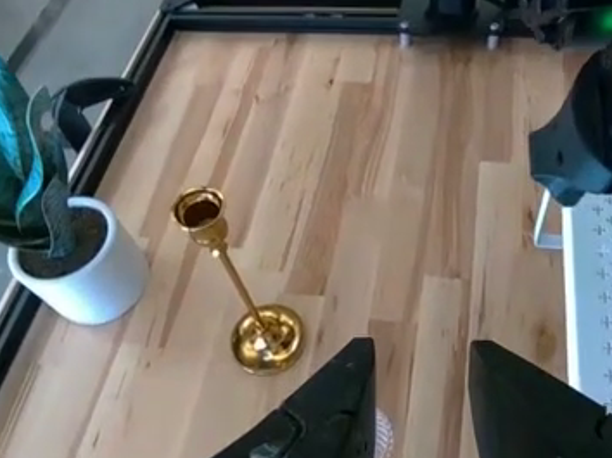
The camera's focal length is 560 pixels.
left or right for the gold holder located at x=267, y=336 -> left
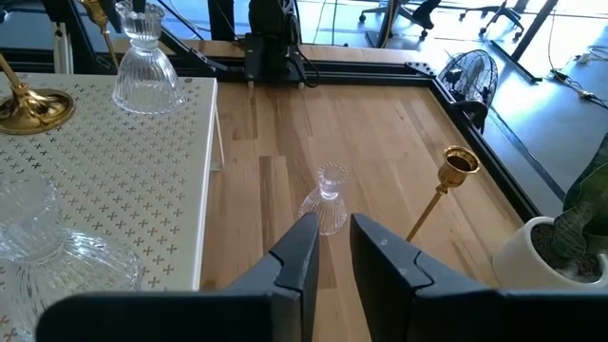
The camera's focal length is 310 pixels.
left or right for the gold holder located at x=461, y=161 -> right
